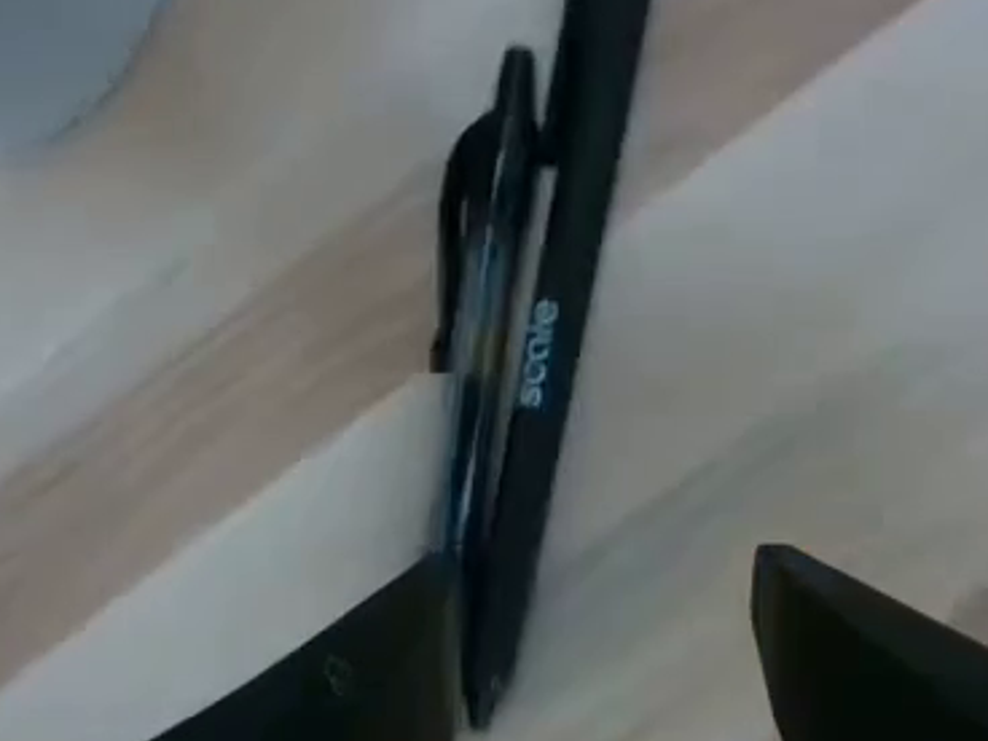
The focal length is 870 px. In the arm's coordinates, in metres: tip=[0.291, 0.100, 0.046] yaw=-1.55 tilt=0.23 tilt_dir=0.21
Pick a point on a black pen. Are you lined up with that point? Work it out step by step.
Black pen: pixel (602, 36)
Spot straight below the gripper: (591, 501)
Error right in the image: about 0.002 m
Error up in the image: about 0.080 m
Image right, in the arm's axes = (cos(yaw), sin(yaw)) = (cos(-1.55), sin(-1.55)) = (0.021, -1.000)
Image up, in the arm's axes = (-sin(yaw), cos(yaw)) = (1.000, 0.021)
Move = error right * image right + error up * image up = 0.002 * (0.021, -1.000) + 0.080 * (1.000, 0.021) = (0.080, 0.000) m
Goal = tip + move = (0.291, 0.100) + (0.080, 0.000) = (0.371, 0.100) m
Distance to move = sqrt(0.080^2 + 0.000^2) = 0.080 m
Lined up (within 0.02 m)? 0.080 >= 0.02, so no
